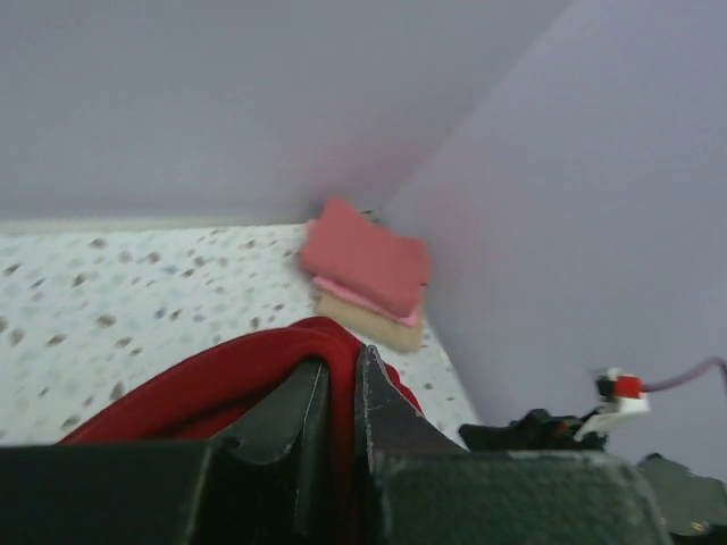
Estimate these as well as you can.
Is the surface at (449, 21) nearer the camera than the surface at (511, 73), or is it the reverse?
surface at (449, 21)
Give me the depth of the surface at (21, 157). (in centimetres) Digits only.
53.5
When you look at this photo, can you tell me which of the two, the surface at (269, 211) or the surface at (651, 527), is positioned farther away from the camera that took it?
surface at (269, 211)
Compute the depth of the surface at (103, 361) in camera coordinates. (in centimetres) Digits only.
57.4
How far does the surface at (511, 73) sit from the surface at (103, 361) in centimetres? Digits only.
84.9
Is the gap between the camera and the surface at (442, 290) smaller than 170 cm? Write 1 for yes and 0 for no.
1
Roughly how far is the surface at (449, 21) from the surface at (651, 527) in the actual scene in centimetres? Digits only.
76.5
